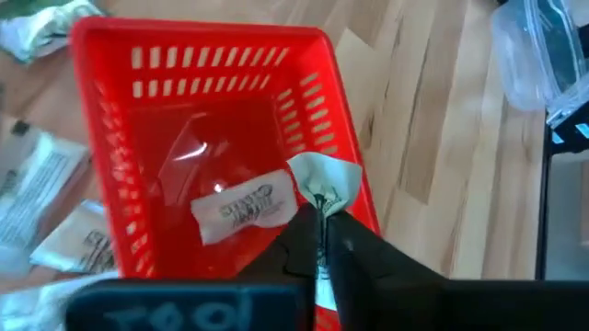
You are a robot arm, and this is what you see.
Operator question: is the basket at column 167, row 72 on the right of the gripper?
No.

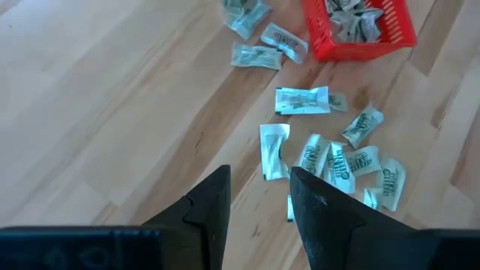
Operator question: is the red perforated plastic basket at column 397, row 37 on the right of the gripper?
Yes.

